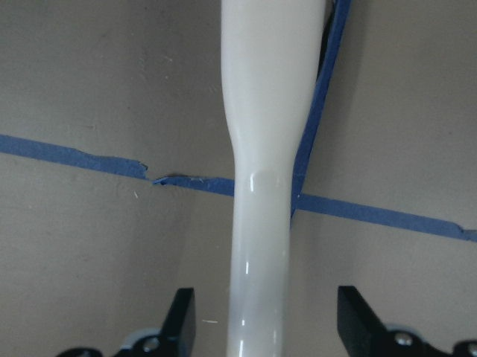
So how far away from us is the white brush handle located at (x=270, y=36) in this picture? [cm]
12.4
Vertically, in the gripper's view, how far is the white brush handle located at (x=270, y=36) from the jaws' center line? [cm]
up 11.3
